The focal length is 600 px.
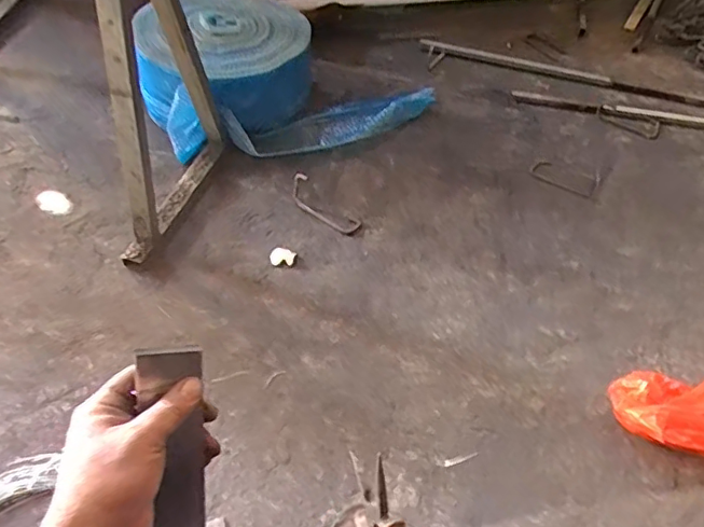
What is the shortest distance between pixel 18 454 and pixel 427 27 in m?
1.50

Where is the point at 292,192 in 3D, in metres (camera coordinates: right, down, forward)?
(-0.136, -0.163, 1.386)

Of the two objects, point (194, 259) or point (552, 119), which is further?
point (552, 119)

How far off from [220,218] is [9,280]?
0.45 metres

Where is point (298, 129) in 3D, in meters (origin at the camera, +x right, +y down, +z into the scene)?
(-0.132, -0.327, 1.476)

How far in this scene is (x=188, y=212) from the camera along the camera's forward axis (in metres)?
1.35

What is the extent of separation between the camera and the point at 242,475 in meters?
1.02

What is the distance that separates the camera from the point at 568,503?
1.00m

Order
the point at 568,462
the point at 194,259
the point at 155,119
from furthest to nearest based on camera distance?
the point at 155,119 → the point at 194,259 → the point at 568,462

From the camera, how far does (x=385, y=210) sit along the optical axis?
1369mm

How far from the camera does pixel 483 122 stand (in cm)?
160.6

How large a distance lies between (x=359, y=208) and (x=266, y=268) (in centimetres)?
26.0

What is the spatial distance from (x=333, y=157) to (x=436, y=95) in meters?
0.36

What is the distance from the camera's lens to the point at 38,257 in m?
1.32

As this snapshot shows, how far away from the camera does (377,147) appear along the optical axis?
1533 millimetres

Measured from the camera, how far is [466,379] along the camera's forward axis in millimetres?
1147

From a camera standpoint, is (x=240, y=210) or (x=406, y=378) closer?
(x=406, y=378)

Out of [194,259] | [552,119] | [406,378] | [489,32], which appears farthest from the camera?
[489,32]

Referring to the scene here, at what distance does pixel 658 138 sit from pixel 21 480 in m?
1.63

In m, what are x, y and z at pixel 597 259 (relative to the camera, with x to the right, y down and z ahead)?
(0.545, -0.010, 1.332)

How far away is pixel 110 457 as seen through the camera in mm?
427

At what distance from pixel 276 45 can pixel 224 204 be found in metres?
0.41
